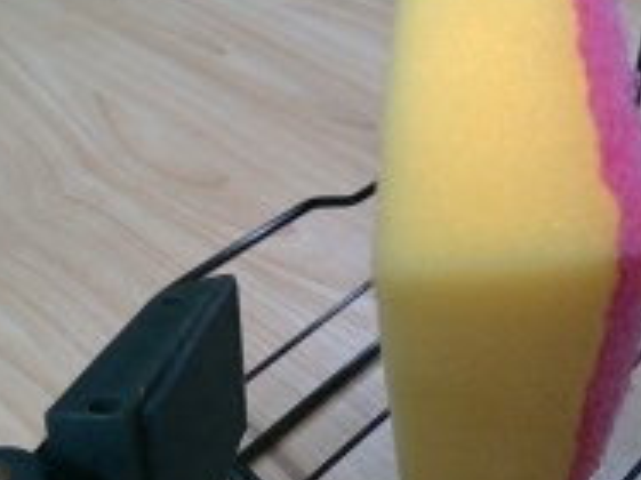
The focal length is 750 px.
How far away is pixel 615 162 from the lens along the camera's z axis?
73mm

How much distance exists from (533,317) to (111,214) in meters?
0.26

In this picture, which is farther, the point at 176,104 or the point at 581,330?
the point at 176,104

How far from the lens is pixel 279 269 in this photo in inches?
10.72

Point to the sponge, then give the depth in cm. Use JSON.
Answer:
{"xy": [522, 255], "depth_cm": 7.0}

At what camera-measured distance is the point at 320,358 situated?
0.24m

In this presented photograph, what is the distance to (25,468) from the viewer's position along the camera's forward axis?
6.8cm

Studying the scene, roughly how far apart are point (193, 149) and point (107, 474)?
0.876ft

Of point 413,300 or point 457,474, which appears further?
point 457,474

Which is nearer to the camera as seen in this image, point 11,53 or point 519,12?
point 519,12

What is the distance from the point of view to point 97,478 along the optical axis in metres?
0.07

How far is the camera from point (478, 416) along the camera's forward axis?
8.8 cm

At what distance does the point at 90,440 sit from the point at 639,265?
54 millimetres

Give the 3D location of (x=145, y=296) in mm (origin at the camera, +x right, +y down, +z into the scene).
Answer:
(-61, 21, 274)

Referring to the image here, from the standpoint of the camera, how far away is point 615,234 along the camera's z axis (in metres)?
0.07

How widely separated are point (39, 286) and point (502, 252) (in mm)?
248

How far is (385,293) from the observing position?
3.00 inches

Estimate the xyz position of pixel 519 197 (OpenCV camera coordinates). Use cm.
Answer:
(2.0, -0.4, 7.3)
